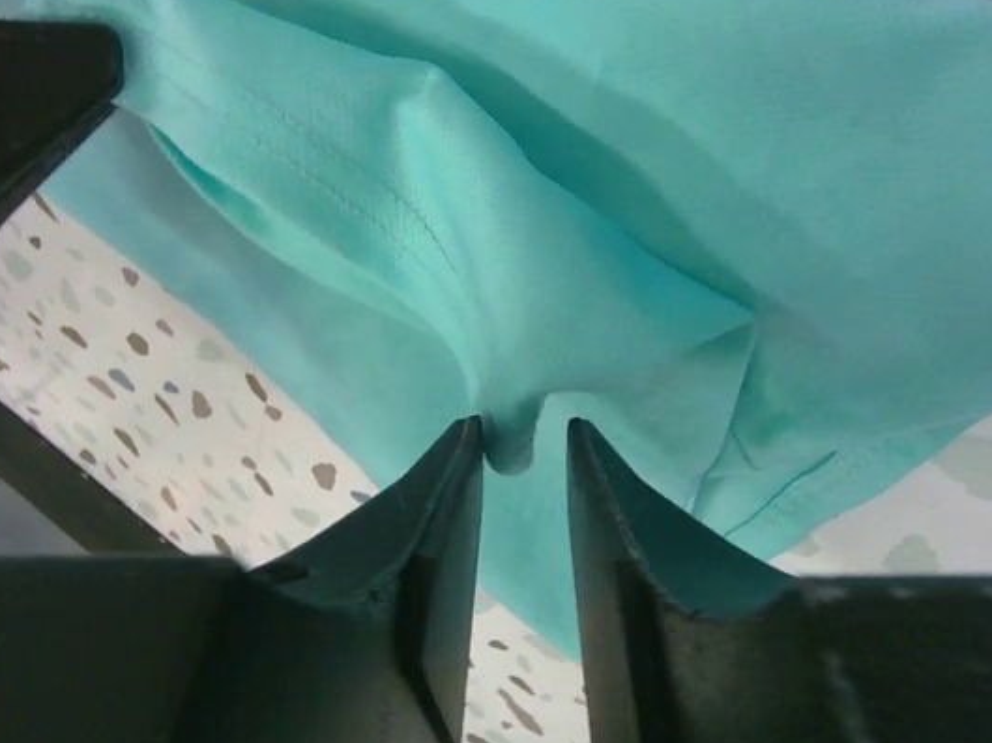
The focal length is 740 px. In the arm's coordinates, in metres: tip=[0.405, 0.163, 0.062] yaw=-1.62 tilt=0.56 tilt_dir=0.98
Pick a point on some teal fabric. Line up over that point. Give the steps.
Teal fabric: at (678, 165)
Going straight down, the gripper lands at: (522, 433)
Offset right in the image ≈ 0.015 m
Offset up in the image ≈ 0.047 m
Image right, in the arm's axes = (cos(yaw), sin(yaw)) = (cos(-1.62), sin(-1.62)) = (-0.049, -0.999)
Image up, in the arm's axes = (-sin(yaw), cos(yaw)) = (0.999, -0.049)
Move = offset right × image right + offset up × image up = 0.015 × (-0.049, -0.999) + 0.047 × (0.999, -0.049) = (0.046, -0.017) m
New position = tip + move = (0.405, 0.163) + (0.046, -0.017) = (0.451, 0.146) m
Distance to move = √(0.046² + (-0.017)²) = 0.049 m
Lined up to begin with (within 0.02 m)? 0.049 ≥ 0.02, so no
